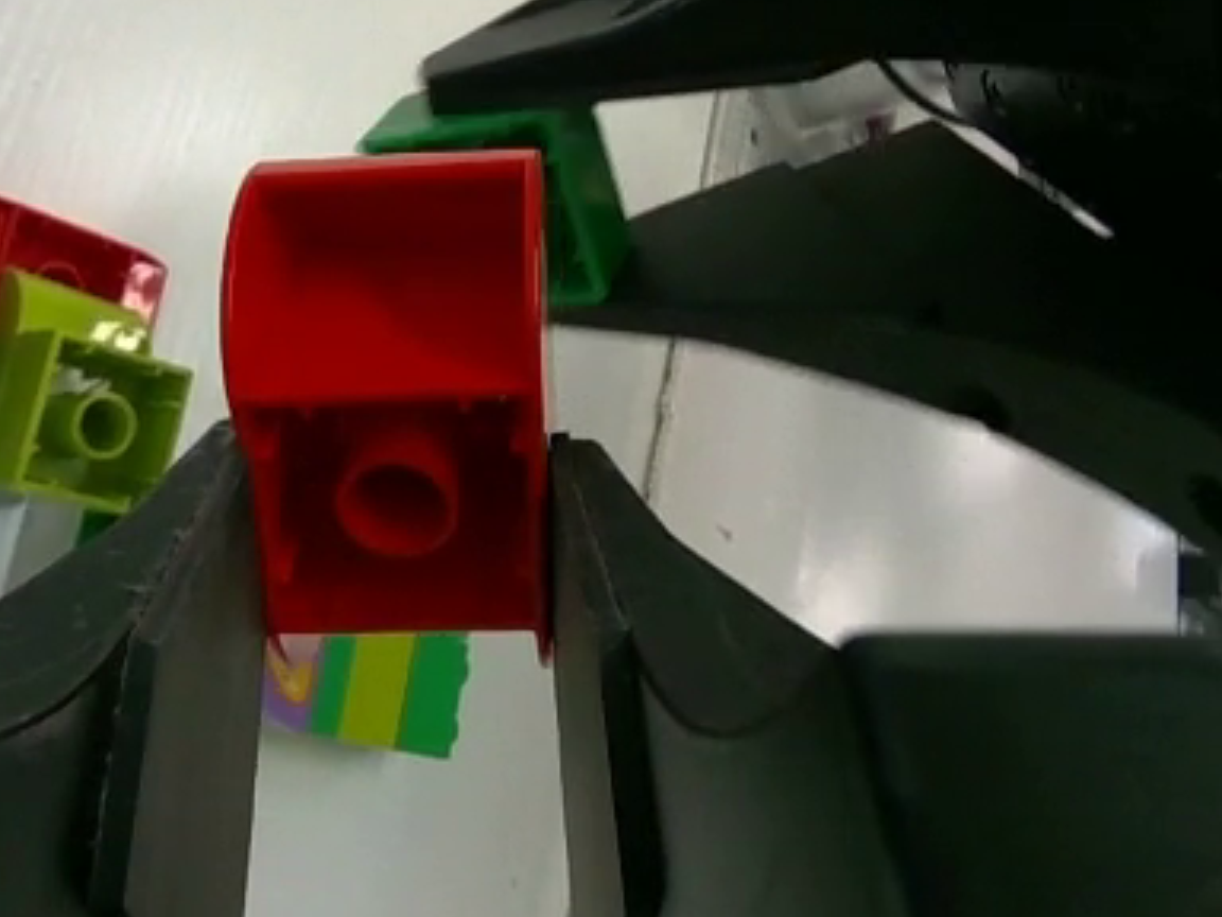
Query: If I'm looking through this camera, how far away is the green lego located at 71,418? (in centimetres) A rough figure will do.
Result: The camera is 24 cm from the green lego located at 71,418.
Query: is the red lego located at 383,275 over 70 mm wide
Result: no
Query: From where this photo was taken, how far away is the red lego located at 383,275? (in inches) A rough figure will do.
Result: Approximately 5 in.
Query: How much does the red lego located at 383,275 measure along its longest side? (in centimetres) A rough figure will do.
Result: I'd put the red lego located at 383,275 at 5 cm.
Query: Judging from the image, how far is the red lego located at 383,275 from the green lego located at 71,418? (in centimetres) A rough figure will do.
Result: 13 cm
